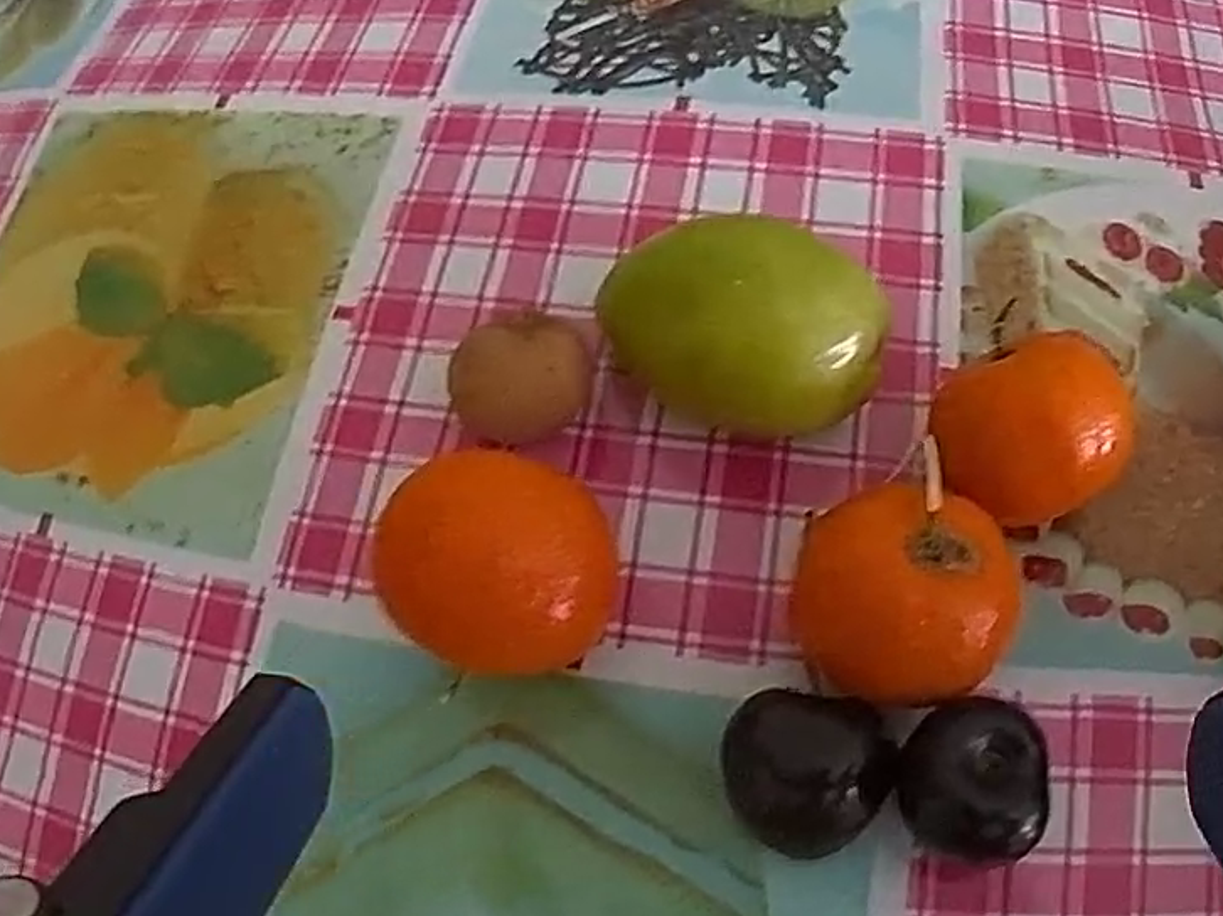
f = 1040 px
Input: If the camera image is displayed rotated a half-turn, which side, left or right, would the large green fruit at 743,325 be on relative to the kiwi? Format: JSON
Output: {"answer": "left"}
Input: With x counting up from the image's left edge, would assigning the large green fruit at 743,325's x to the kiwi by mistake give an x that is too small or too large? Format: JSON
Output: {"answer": "too large"}
